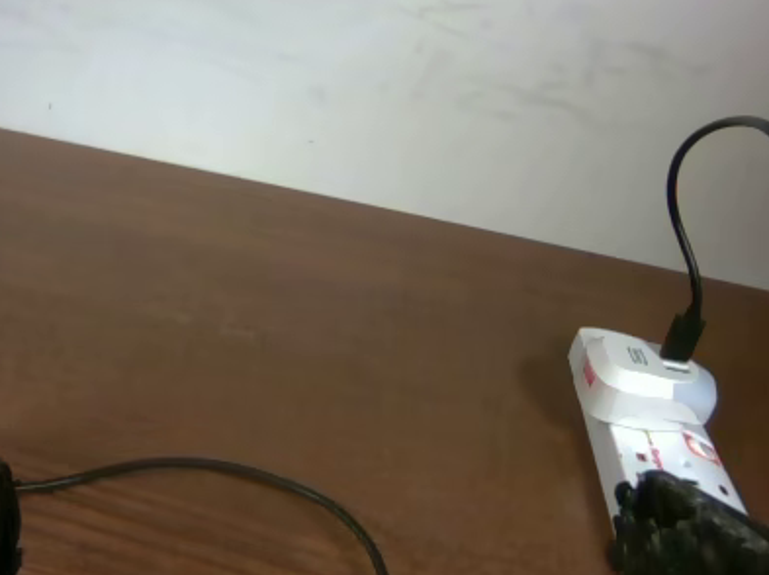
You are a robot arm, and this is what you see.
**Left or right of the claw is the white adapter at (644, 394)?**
right

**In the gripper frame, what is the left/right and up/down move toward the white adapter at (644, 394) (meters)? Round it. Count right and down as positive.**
0.17, 0.13

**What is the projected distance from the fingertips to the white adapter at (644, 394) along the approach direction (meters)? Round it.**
0.21

